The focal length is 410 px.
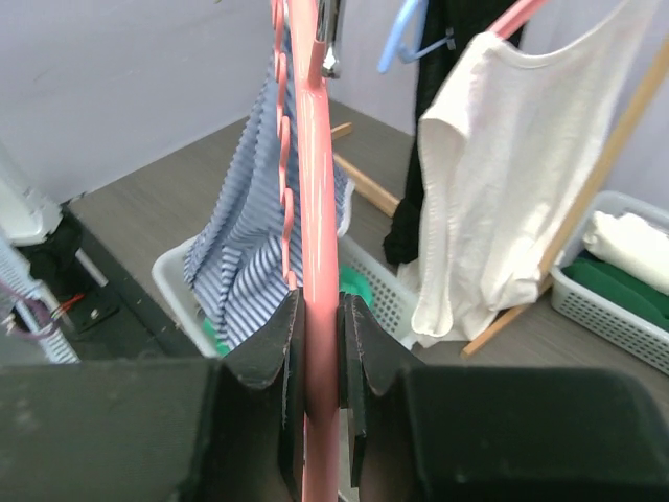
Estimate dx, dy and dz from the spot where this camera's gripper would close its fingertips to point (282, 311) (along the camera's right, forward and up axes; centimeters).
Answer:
(-1.2, -3.2, 0.1)

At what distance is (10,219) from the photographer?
53.8 cm

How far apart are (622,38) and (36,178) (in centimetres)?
103.0

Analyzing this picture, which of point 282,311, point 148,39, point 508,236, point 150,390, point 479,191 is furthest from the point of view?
point 148,39

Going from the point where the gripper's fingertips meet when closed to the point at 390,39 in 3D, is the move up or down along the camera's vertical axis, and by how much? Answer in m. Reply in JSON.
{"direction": "up", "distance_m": 0.196}

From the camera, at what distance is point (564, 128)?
473mm

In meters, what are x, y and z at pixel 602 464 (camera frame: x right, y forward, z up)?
(0.019, 0.030, -0.016)

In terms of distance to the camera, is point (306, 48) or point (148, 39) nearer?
point (306, 48)

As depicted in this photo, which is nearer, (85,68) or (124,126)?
(85,68)

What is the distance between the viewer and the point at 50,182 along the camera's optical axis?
2.871ft

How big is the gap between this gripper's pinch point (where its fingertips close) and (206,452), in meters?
0.113

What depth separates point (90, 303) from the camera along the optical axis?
674mm

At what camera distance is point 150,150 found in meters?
1.005

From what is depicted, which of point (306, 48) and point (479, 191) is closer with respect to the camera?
point (306, 48)

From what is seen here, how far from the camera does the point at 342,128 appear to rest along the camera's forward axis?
1011 millimetres

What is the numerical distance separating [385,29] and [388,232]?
0.472 meters

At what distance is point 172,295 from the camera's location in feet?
1.851

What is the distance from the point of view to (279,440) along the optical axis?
0.210ft

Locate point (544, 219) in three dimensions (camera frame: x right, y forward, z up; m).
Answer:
(0.280, 0.547, 0.042)

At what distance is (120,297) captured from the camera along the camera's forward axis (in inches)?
27.24

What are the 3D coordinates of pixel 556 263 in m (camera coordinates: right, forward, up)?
(0.332, 0.613, -0.019)

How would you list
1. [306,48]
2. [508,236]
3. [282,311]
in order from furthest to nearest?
1. [508,236]
2. [306,48]
3. [282,311]

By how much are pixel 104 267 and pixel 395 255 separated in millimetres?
525

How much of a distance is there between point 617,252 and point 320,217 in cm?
68.7

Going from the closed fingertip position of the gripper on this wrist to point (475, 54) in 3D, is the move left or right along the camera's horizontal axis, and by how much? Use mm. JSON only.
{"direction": "right", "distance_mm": 103}

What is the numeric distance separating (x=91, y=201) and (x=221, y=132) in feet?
1.124

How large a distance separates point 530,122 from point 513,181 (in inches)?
2.88
